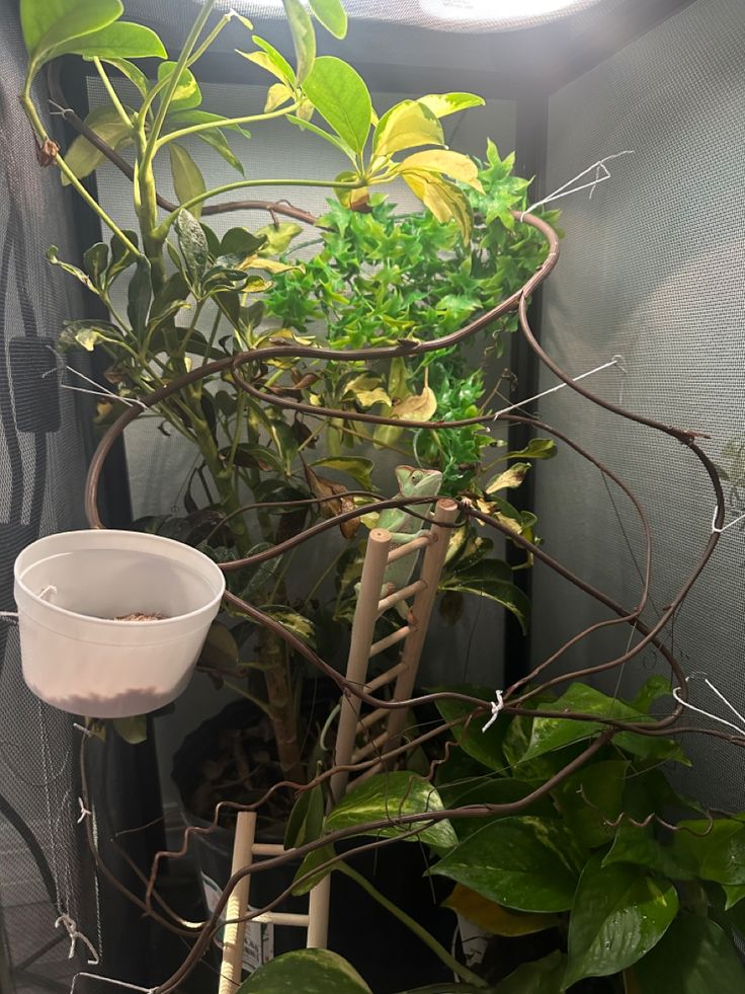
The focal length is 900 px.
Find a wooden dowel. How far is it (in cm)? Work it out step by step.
Location: (360, 652)
Opposite edges: (336, 799), (381, 528)
Size in pixels = sqrt((381 - 336)^2 + (799 - 528)^2) = 275 px
Actual size ≈ 17.0 cm
Depth = focal length * actual size / size in pixels = 900 * 17.0 / 275 = 55.6 cm
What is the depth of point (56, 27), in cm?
45.8
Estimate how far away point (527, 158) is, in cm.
76.9
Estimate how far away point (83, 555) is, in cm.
46.4
